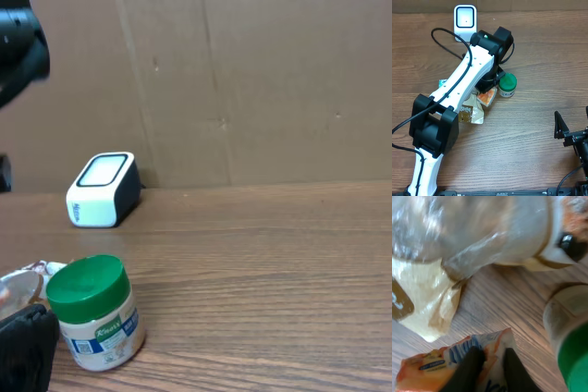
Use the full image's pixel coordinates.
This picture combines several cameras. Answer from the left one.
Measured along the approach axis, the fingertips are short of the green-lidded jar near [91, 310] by 14.8 cm.
